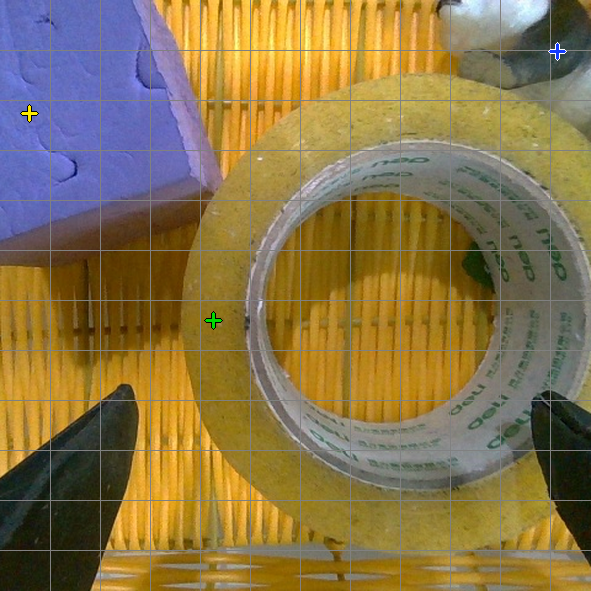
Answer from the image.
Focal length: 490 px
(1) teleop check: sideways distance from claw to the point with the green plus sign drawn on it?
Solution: 2.5 centimetres to the left.
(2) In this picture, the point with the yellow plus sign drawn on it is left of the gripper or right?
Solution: Left.
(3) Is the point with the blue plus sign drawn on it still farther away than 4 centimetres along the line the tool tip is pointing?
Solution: Yes.
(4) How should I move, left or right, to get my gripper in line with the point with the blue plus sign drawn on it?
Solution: Right.
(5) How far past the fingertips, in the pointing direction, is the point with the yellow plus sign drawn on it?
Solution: 2.7 centimetres.
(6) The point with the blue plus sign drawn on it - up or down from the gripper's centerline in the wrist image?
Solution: Up.
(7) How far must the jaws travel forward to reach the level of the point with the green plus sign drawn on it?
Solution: 1.6 centimetres.
